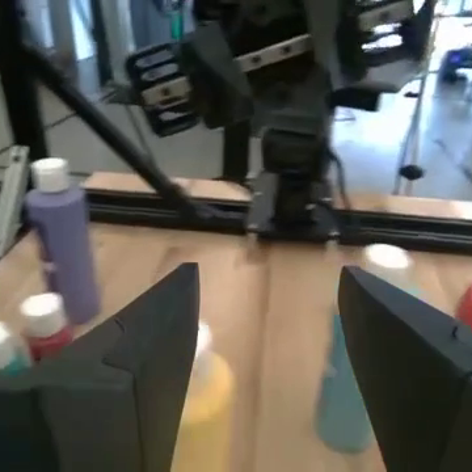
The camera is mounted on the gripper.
<question>how to center the jaws on the yellow bottle at (203, 441)? left or right, up or down, how much
A) left: 26 mm and up: 100 mm B) left: 26 mm and down: 100 mm C) right: 26 mm and down: 100 mm D) right: 26 mm and up: 100 mm</question>
<answer>B)</answer>
<question>How far is the fingertip position from the purple bottle at (58, 210)?
A) 162 mm B) 575 mm C) 86 mm D) 305 mm</question>
<answer>D)</answer>
<question>What is the projected distance from the fingertips to the yellow bottle at (203, 441) along the approach direction?
A) 12 mm B) 26 mm C) 53 mm D) 6 mm</question>
<answer>C)</answer>
<question>Compute the distance along the gripper's forward axis from the finger tips to the white cap at (51, 178).
A) 260 mm B) 795 mm C) 455 mm</question>
<answer>A)</answer>
<question>How far sideways must you move the gripper to be aligned with the white cap at (51, 178)?
A) left: 169 mm B) right: 169 mm</question>
<answer>A)</answer>
